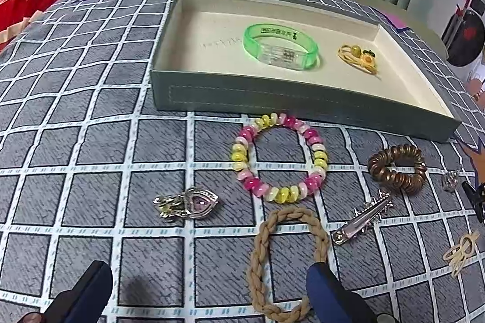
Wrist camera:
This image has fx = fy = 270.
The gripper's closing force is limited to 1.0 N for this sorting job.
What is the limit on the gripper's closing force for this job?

1.0 N

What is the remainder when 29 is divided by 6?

The remainder is 5.

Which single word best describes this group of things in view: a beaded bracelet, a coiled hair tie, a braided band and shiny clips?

Accessories

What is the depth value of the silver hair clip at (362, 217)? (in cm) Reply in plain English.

From where the picture was taken, the silver hair clip at (362, 217) is about 14 cm away.

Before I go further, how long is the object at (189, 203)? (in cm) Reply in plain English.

The real-world length of the object at (189, 203) comes to approximately 3 cm.

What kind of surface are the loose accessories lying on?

A checked cloth

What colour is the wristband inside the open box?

The wristband inside the box is bright green.

